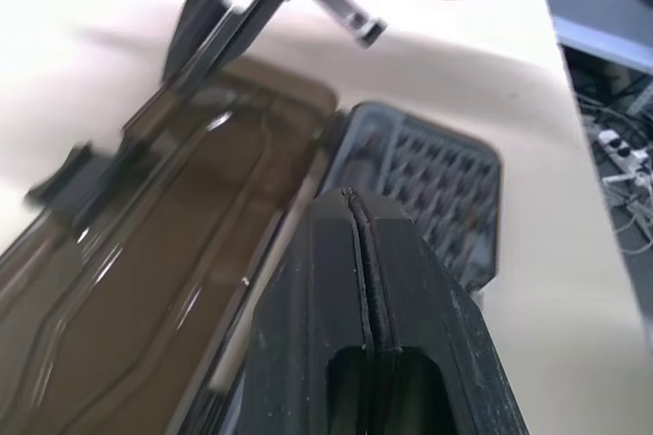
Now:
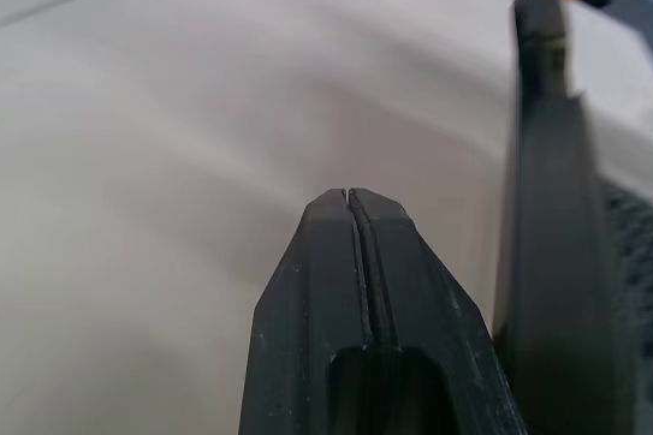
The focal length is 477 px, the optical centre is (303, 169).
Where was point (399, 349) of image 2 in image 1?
on the gripper
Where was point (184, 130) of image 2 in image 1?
out of view
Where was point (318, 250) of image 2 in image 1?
on the gripper
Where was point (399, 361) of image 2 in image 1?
on the gripper
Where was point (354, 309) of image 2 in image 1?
on the gripper
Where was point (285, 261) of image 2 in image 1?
on the gripper
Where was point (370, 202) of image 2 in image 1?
on the gripper
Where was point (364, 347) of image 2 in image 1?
on the gripper
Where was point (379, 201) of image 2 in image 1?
on the gripper
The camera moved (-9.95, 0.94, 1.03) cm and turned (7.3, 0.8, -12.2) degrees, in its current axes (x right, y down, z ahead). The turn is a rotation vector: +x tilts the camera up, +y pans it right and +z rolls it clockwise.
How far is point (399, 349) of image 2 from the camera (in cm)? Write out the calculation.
Match in image 1: it moves with the camera, so can't triangulate
Depth by eye ≈ 5.7 cm
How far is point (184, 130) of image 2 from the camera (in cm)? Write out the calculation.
Match in image 1: out of view, so can't triangulate
Depth by eye ≈ 18.0 cm
